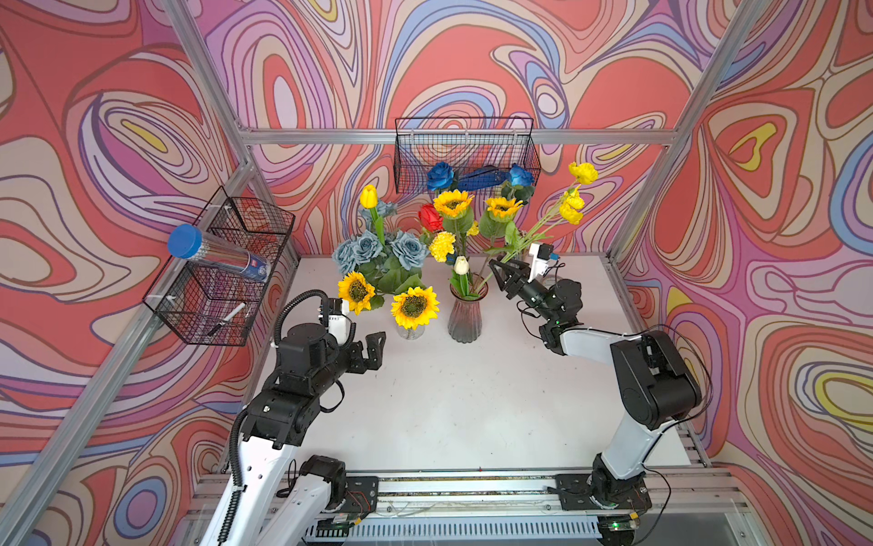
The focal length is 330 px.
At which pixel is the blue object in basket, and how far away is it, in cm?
(479, 179), 92.0 cm
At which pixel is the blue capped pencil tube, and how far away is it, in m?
(192, 243), 0.624 m
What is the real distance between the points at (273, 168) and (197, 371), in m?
0.59
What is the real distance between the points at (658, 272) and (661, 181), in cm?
27.5
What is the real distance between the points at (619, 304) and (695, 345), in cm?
26.3
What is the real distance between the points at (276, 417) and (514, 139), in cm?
84.2
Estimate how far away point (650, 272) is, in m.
1.06
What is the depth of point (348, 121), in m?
0.90
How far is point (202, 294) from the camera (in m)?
0.74
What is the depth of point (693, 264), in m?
0.87
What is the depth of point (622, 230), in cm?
118.9
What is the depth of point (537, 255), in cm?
75.5
